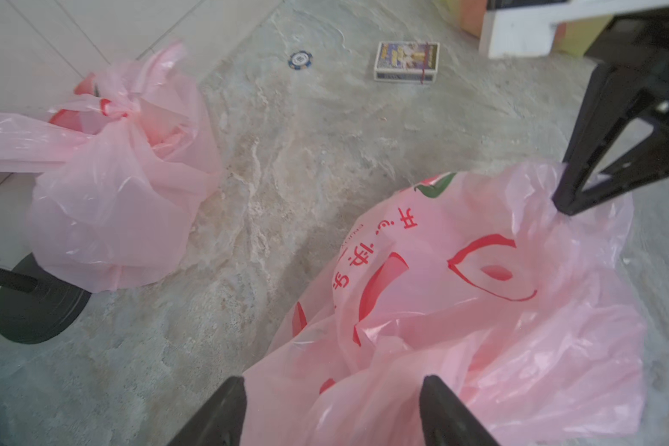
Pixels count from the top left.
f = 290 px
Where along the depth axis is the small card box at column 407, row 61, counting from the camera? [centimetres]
Estimated at 42.0 centimetres.

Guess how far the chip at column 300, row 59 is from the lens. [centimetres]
Somewhere near 46.1 centimetres.

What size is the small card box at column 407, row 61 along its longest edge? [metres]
close to 0.089 metres

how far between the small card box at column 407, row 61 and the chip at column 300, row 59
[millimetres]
Best guess: 168 millimetres.

